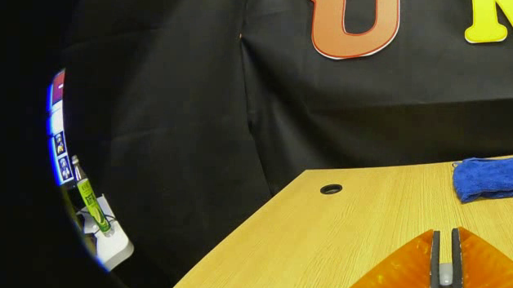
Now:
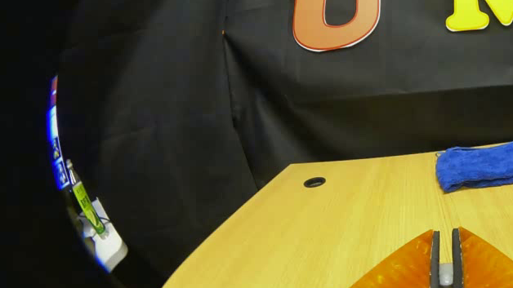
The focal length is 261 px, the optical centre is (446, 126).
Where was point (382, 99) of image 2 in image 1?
[401, 109]
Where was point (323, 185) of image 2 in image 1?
[339, 192]
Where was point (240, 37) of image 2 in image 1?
[258, 41]
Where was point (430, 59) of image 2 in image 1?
[449, 69]
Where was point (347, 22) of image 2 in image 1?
[366, 30]
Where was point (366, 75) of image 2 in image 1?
[385, 84]
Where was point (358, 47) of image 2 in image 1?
[377, 56]
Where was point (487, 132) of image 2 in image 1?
[503, 143]
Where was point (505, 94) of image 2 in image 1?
out of view
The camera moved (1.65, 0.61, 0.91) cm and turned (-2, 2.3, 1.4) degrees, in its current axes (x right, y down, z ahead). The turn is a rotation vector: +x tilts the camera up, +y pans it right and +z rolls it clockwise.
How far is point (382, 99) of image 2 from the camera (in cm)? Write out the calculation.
Match in image 1: (401, 109)
Lens distortion: small
With the camera's turn undone = (401, 109) rotated by (2, -2.3, -1.4) degrees = (389, 101)
Shift in x = 389 - 382 = 7 px, too small to triangulate
Depth ~ 63.9 cm
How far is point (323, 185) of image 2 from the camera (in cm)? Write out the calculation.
Match in image 1: (339, 192)
Lens distortion: too large to triangulate
Depth ~ 50.8 cm
